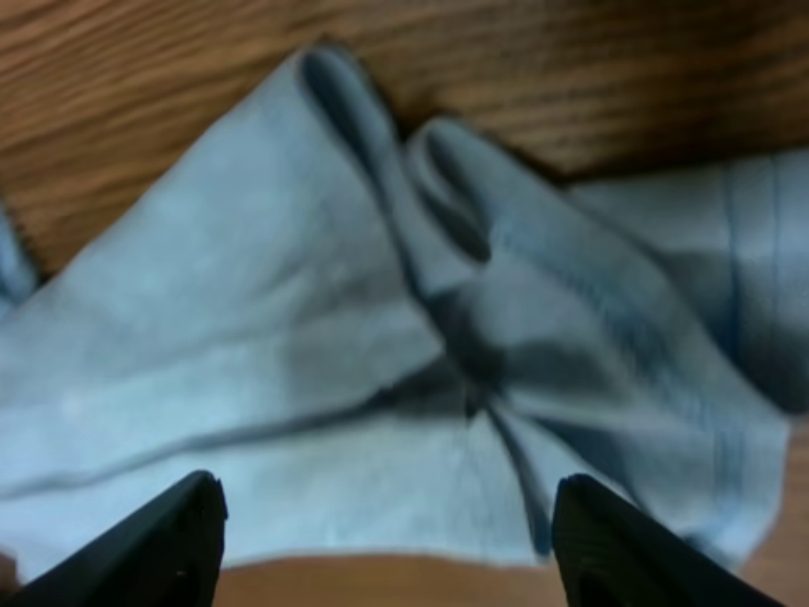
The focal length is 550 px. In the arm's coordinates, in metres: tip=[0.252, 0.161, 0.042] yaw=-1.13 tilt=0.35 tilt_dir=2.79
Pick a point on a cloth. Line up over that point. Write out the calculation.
Cloth: at (383, 329)
Spot straight below the gripper: (423, 380)
Offset right in the picture ≈ -0.008 m
Offset up in the picture ≈ 0.014 m
Picture right, in the arm's axes = (cos(yaw), sin(yaw)) = (cos(-1.13), sin(-1.13)) = (0.427, -0.904)
Picture up, in the arm's axes = (-sin(yaw), cos(yaw)) = (0.904, 0.427)
Move = offset right × picture right + offset up × picture up = -0.008 × (0.427, -0.904) + 0.014 × (0.904, 0.427) = (0.009, 0.013) m
Goal = tip + move = (0.252, 0.161) + (0.009, 0.013) = (0.261, 0.174) m
Length of the move = √(0.009² + 0.013²) = 0.016 m
Lined up before the move (within 0.02 m)? 0.016 < 0.02, so yes
